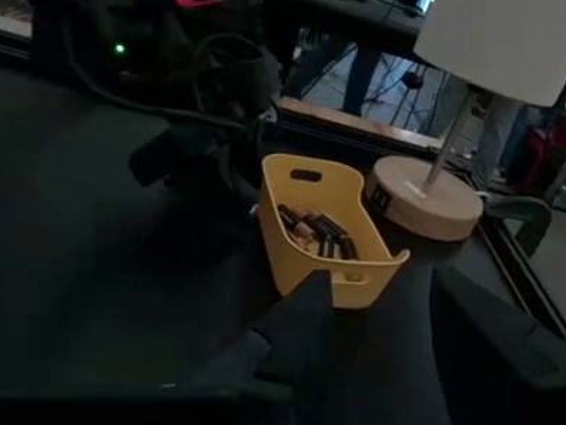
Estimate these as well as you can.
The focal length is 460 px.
The estimated depth of pixel column 456, row 57 from the camera is 43 cm.
The range offset of pixel column 411, row 208 beyond pixel column 261, row 224 is 9 cm.
The distance between the camera and pixel column 419, row 287 comes out to 43 cm.
The distance from the camera to pixel column 71, row 198 is 41 cm.
Along the camera's viewing axis, pixel column 458, row 307 is 8 cm out.
Looking through the camera, pixel column 436, row 7 is about 45 cm away.
